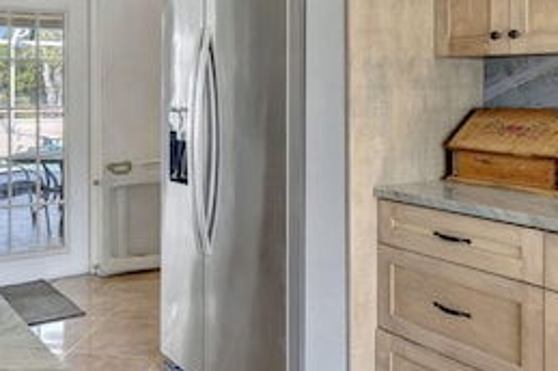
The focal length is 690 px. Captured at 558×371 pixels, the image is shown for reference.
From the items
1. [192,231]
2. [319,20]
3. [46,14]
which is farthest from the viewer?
[46,14]

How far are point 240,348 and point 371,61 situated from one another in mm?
1122

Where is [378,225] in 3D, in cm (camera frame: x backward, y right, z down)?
(-245, 34, 13)

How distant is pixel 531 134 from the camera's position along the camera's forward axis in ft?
7.82

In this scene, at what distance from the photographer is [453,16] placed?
7.92ft

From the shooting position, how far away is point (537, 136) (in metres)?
2.36

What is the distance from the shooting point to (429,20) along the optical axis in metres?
2.47

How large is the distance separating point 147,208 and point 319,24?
104 inches

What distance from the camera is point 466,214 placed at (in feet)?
7.09

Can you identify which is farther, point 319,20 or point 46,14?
point 46,14

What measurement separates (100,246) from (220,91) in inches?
91.2

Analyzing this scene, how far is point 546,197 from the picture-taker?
7.37 ft

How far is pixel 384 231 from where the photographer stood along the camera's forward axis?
244 cm

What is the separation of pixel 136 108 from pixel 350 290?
8.17ft

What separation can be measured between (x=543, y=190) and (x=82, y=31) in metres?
3.01

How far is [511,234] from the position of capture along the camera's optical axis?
81.0 inches

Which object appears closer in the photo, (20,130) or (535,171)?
(535,171)

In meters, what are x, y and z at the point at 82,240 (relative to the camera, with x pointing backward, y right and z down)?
(-4.43, -1.27, 0.34)

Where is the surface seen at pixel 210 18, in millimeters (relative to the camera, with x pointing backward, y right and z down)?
(-2495, -259, -626)

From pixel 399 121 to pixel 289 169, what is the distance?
472mm

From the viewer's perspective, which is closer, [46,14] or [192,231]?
[192,231]

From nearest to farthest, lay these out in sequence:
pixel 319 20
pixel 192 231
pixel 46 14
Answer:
pixel 319 20 < pixel 192 231 < pixel 46 14

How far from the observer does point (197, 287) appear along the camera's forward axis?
275cm
